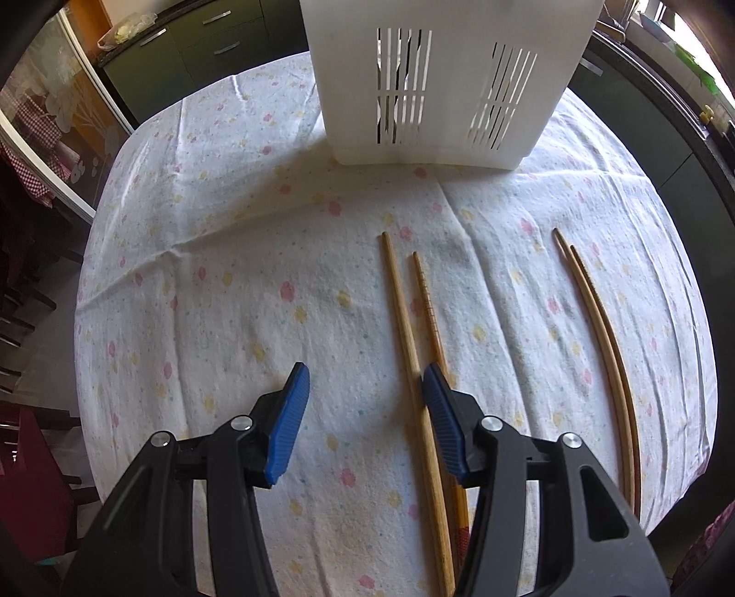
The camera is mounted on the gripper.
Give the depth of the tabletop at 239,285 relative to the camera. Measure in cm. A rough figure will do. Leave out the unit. 15
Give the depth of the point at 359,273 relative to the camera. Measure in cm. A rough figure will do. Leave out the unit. 14
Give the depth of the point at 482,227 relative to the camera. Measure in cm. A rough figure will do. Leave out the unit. 15
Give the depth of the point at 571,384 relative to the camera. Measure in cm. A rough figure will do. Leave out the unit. 12
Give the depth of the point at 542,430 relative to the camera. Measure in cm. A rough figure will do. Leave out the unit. 12
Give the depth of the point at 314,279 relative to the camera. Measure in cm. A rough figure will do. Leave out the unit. 14
